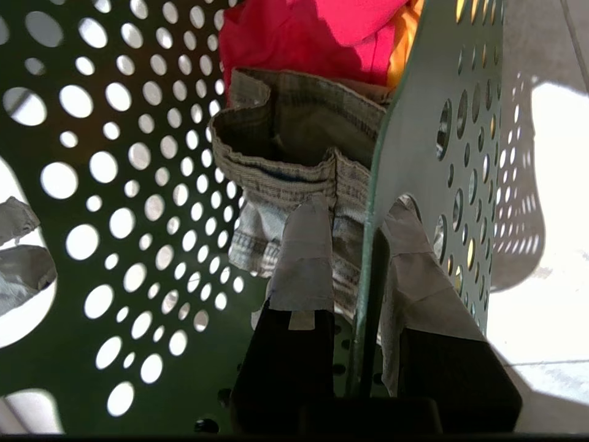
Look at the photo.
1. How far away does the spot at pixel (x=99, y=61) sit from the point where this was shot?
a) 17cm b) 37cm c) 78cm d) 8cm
a
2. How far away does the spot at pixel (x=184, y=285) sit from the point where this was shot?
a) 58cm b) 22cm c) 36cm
b
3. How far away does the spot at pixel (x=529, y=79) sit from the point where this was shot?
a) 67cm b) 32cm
b
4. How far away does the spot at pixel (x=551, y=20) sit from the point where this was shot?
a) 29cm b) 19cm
a
